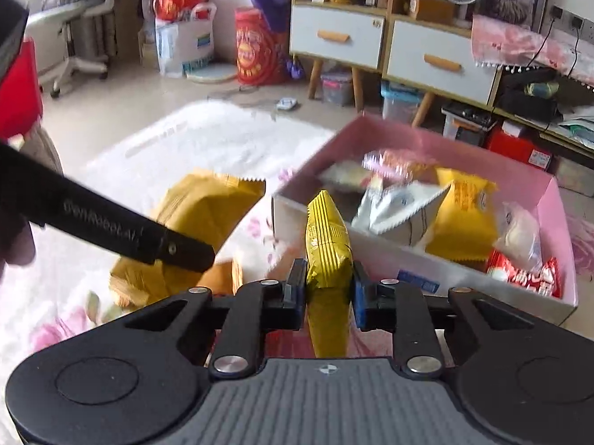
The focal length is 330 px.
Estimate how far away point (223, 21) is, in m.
1.59
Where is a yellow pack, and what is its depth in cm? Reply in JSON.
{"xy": [465, 232], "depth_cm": 25.8}
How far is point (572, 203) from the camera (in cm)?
92.2
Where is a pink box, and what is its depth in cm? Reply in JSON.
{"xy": [524, 184], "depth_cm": 34.6}
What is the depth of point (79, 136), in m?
1.06
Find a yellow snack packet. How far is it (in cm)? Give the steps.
Position in the image: (329, 256)
Opposite edges: (307, 274), (352, 273)
Span in the image = √((352 - 307)² + (274 - 273)²) = 45 px
Physical span ≈ 1.6 cm
Distance = focal length × physical span / span in the image = 330 × 1.6 / 45 = 11.7 cm
